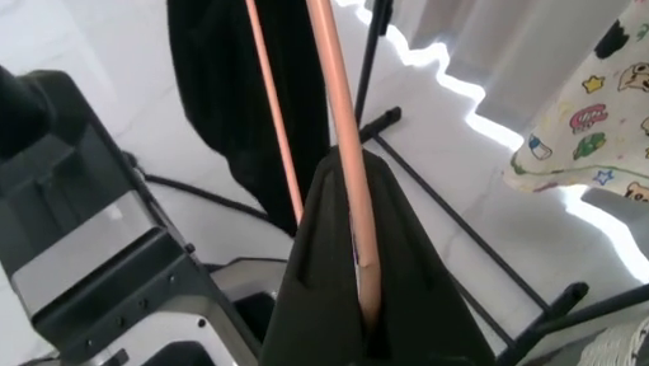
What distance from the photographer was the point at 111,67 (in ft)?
4.492

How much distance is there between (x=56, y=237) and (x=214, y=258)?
74.4 cm

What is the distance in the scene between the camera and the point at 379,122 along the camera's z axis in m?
1.302

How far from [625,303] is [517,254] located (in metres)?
0.423

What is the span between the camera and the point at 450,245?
117.7 cm

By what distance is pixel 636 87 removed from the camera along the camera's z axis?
1.478 ft

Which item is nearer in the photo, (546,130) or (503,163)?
(546,130)

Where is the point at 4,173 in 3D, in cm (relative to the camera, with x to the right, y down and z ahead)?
(-33.5, -1.0, 41.5)

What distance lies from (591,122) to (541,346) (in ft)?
2.428

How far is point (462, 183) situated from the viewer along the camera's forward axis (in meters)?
1.250

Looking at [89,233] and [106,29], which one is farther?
[106,29]

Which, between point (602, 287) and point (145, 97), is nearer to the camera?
point (602, 287)

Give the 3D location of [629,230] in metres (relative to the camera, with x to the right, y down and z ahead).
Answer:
(0.833, 0.130, 1.125)

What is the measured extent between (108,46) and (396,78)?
1.019 meters

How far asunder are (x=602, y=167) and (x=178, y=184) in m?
1.041

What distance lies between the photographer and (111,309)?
39.9 cm

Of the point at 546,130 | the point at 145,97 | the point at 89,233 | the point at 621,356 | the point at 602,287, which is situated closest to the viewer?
the point at 89,233

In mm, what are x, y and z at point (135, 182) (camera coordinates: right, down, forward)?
(-196, -1, 418)

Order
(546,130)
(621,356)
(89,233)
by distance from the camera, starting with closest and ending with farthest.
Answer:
(89,233) → (546,130) → (621,356)

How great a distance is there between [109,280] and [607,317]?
890 mm

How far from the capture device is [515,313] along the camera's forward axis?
1.096m

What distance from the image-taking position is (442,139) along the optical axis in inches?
51.61

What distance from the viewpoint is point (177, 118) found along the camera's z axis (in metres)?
1.294
